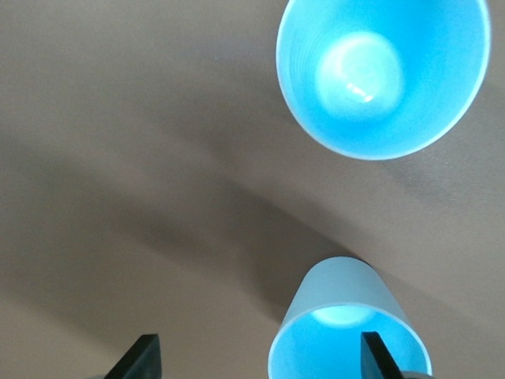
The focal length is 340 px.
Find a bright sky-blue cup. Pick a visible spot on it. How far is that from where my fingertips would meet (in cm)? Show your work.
Where the fingertips would meet: at (261, 337), depth: about 16.4 cm
Bright sky-blue cup: at (379, 75), depth: about 20.3 cm
Forward = object depth - fingertip depth = 20.3 - 16.4 = 3.9 cm
Right of the fingertips: about 6.8 cm
Down from the fingertips: about -14.2 cm
Straight-line distance = sqrt(forward^2 + right^2 + down^2) = sqrt(3.9^2 + 6.8^2 + (-14.2)^2) = 16.2 cm
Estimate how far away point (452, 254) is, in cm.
22.7
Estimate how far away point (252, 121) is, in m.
0.221
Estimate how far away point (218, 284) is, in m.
0.252
